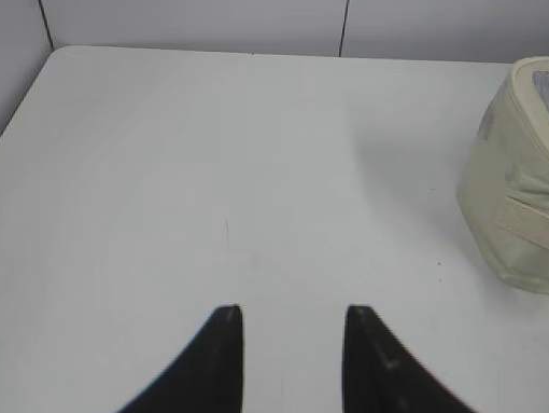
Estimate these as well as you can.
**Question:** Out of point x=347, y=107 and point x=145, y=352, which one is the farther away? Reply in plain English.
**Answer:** Checking point x=347, y=107 against point x=145, y=352, the farther from the camera turns out to be point x=347, y=107.

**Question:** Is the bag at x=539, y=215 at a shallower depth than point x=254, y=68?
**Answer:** Yes

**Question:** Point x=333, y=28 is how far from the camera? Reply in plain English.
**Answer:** The camera sees point x=333, y=28 at a depth of 724 mm.

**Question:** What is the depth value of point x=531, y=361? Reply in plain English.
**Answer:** Along the camera's viewing axis, point x=531, y=361 is 404 mm out.

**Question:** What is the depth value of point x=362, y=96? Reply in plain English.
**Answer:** Point x=362, y=96 has a depth from the camera of 649 mm.

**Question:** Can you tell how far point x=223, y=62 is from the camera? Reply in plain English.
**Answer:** Point x=223, y=62 appears at a camera distance of 693 mm.

